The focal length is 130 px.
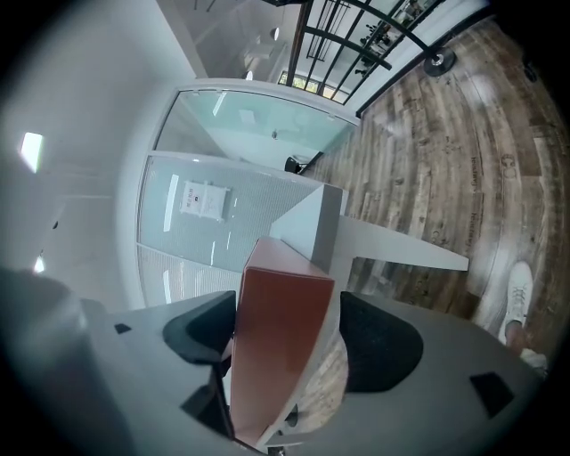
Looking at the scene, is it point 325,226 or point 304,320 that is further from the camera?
point 325,226

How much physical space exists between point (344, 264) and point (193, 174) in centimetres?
157.8

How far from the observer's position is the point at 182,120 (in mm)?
1723

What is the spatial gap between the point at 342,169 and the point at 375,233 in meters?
1.71

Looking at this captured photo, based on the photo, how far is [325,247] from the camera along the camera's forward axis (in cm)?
13.3

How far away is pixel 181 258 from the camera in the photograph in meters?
1.29

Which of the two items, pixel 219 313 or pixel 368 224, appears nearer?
pixel 219 313

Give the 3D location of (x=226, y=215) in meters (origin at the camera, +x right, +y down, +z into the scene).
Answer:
(-0.575, -0.127, 1.306)

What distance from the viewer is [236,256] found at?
1.37m

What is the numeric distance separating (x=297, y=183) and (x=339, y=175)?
0.69m

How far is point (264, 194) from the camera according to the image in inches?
52.27

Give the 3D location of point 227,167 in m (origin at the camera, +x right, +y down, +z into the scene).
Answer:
(-0.565, -0.608, 1.245)

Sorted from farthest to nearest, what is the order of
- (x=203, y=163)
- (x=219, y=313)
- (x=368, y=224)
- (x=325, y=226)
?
(x=203, y=163)
(x=368, y=224)
(x=325, y=226)
(x=219, y=313)

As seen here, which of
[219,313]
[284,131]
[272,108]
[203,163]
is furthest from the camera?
[284,131]

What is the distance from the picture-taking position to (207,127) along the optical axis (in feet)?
6.70

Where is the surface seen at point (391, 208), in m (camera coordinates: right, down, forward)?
(0.752, -0.130, 0.780)

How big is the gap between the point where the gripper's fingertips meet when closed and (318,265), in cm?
5.2

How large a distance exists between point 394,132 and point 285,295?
1368mm

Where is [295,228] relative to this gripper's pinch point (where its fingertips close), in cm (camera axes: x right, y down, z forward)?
(2.7, -5.1, 11.6)

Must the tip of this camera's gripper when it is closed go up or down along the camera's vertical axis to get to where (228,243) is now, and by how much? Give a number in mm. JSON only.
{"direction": "down", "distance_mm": 115}

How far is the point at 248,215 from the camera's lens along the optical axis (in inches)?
52.54

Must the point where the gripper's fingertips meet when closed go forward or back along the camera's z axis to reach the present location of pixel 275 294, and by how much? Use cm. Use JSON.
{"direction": "back", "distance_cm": 3.4}

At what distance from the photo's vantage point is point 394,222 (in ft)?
2.44

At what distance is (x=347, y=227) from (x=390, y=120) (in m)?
1.37

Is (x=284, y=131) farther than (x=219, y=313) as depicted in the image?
Yes

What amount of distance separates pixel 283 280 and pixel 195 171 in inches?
62.31

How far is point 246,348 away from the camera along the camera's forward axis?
0.234ft
